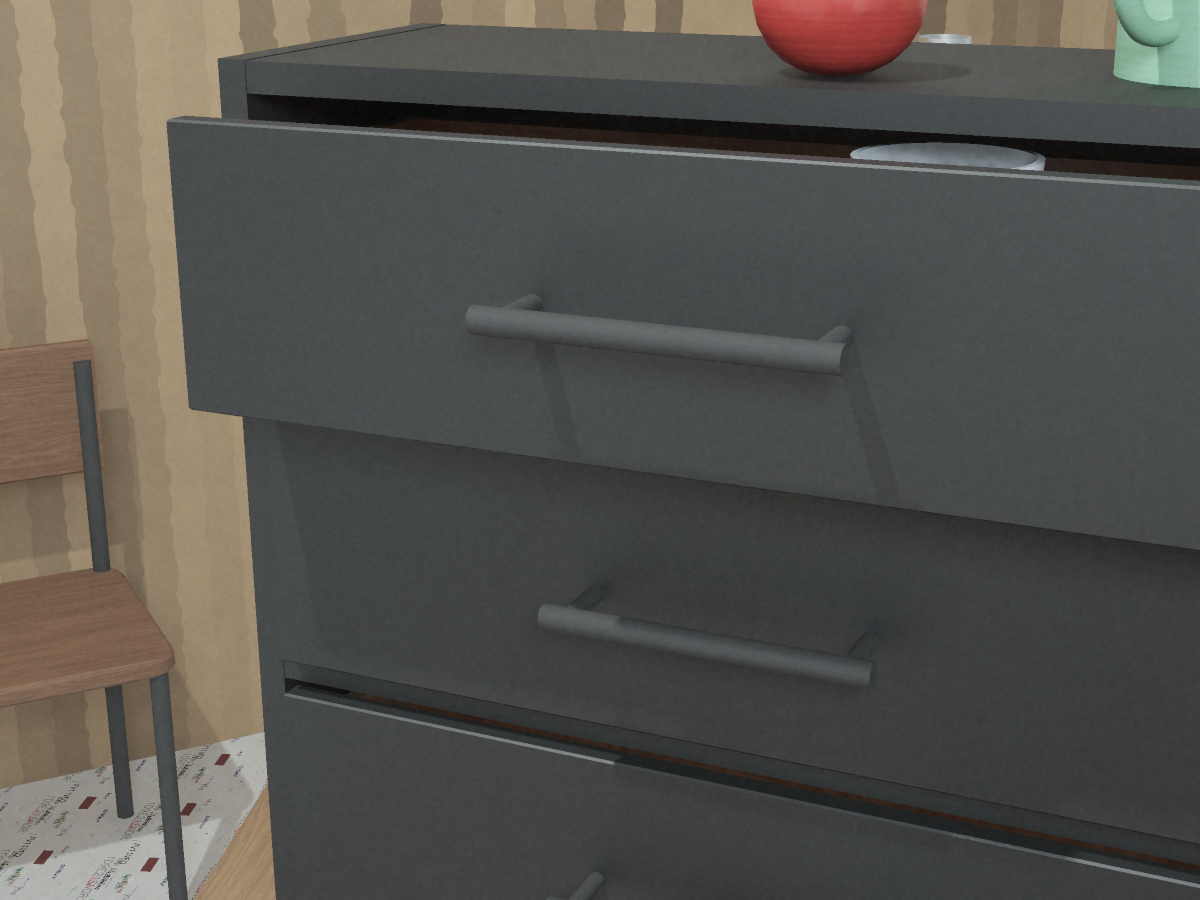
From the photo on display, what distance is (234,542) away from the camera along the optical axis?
334.3 centimetres

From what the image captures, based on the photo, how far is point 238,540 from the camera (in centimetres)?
334.5

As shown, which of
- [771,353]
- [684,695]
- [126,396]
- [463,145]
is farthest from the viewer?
[126,396]

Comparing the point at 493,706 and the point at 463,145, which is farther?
the point at 493,706

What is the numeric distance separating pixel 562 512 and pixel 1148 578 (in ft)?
0.790

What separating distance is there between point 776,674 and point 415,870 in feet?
0.731

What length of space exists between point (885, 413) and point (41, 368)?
246.6 cm

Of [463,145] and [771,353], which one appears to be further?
[463,145]

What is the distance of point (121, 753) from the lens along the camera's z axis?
313.3 cm

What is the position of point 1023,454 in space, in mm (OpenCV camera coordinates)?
(145, 2, 627)

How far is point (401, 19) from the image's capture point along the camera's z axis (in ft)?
10.527

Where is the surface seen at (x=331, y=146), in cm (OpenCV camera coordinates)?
(-10.4, -11.7, 70.6)

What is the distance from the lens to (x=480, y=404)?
2.336 feet

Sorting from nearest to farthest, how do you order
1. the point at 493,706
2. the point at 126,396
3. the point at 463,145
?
the point at 463,145, the point at 493,706, the point at 126,396

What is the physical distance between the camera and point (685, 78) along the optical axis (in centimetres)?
72.2

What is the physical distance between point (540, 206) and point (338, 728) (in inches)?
12.03

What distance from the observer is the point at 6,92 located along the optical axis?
2947mm

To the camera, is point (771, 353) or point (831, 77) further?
point (831, 77)

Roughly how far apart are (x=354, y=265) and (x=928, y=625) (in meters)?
0.267

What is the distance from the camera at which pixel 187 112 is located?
308.6 cm

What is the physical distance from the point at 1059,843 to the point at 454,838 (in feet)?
0.915

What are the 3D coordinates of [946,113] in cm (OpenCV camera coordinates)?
(12.7, -12.4, 67.1)

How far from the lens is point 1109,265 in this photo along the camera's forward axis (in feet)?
1.958
